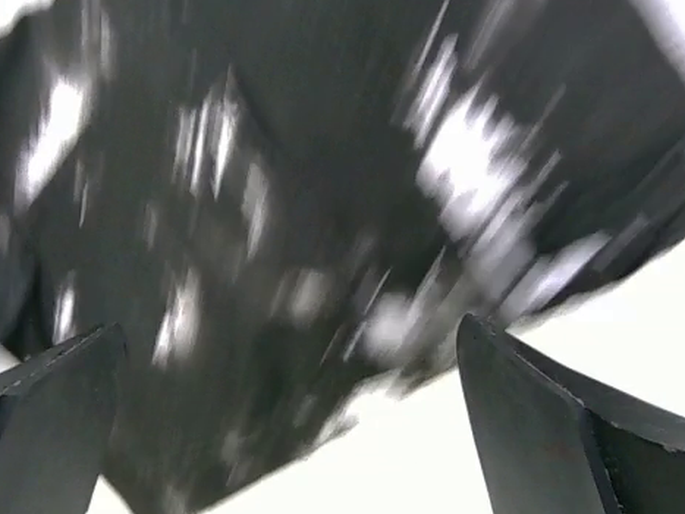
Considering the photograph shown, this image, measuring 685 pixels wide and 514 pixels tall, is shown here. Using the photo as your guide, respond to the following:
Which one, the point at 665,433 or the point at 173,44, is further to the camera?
the point at 173,44

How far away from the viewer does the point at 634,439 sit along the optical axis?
2.91 inches

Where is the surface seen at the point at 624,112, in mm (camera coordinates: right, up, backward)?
(97, 50, -203)

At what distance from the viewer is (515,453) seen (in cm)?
11.1

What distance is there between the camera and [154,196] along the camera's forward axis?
26.0 centimetres

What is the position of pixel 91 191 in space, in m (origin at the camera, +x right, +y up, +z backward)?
(-0.120, 0.031, -0.270)

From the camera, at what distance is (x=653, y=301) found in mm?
212

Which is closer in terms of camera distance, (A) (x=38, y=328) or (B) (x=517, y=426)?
(B) (x=517, y=426)

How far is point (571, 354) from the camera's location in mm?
224

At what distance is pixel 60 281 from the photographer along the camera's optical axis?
277mm

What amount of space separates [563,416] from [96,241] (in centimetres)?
24.0

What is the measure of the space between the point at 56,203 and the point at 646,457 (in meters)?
0.277

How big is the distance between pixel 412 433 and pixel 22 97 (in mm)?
243

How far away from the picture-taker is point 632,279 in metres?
0.213

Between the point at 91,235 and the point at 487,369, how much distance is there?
0.698 feet

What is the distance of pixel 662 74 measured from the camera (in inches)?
7.82

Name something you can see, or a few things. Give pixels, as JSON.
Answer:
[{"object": "garment", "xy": [323, 193]}]

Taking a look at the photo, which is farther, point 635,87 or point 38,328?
point 38,328
